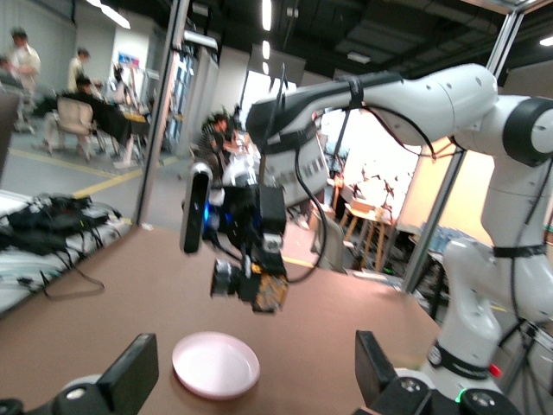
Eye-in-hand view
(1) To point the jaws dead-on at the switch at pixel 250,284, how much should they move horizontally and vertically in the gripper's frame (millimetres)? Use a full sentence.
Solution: To center the switch at pixel 250,284 on the tool axis, the gripper moves 27 mm to the left and 53 mm down.
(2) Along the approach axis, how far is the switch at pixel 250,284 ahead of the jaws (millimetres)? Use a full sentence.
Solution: For the fingertips to be even with the switch at pixel 250,284, the arm must advance 254 mm.
